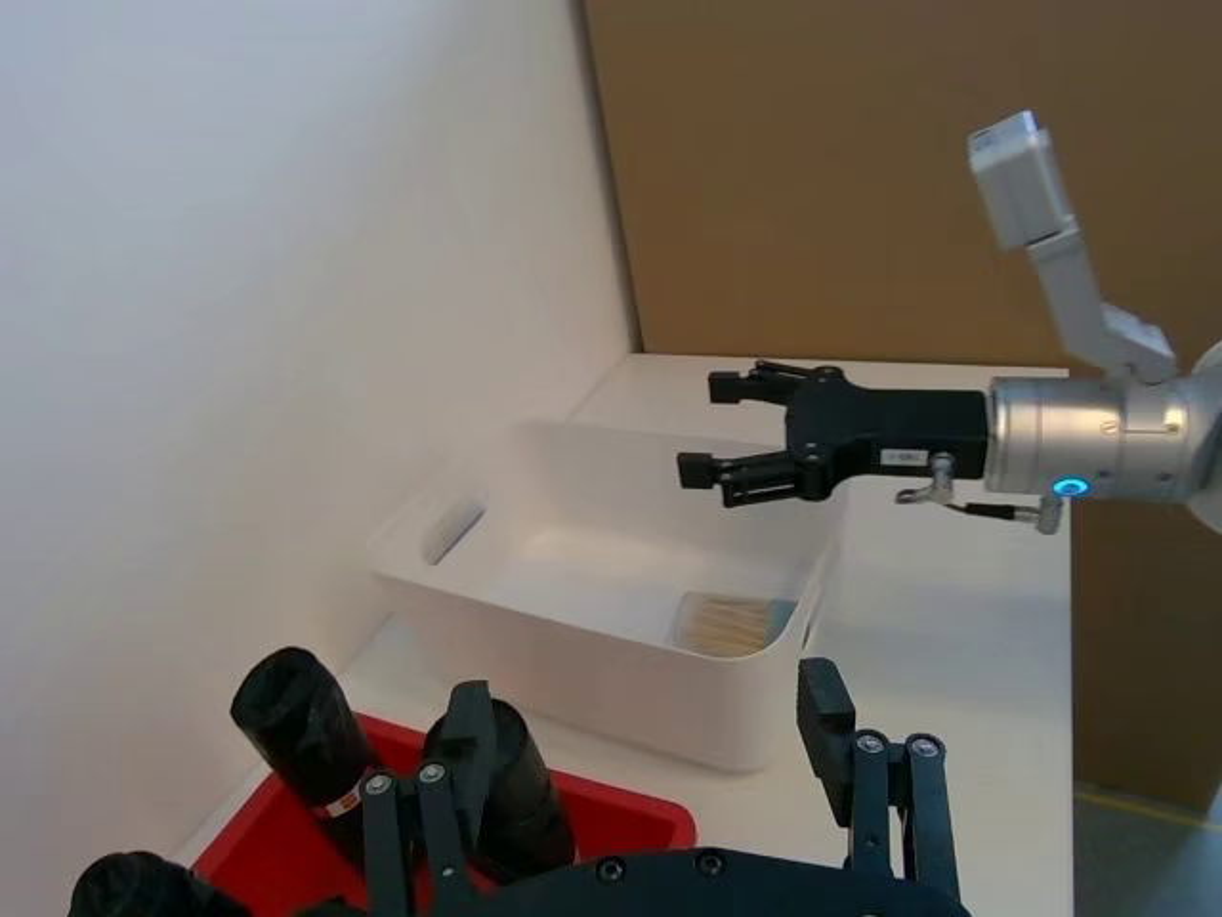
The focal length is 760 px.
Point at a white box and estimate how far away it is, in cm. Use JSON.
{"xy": [520, 612], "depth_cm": 43.4}
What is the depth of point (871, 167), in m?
0.75
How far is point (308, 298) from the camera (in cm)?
53.4
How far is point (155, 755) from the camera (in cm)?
45.6
